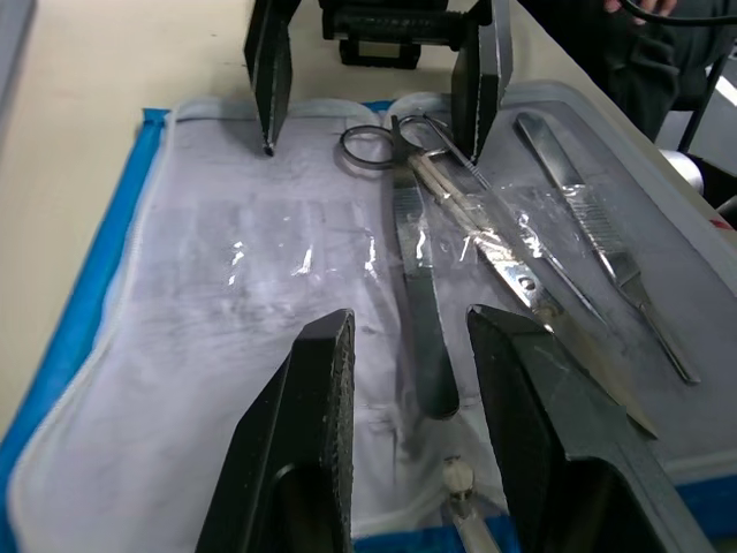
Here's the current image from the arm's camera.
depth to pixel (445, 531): 3.5 in
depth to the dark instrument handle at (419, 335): 4.6 in
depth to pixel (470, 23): 6.6 in
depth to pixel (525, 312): 4.9 in
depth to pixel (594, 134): 7.1 in
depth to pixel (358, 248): 5.5 in
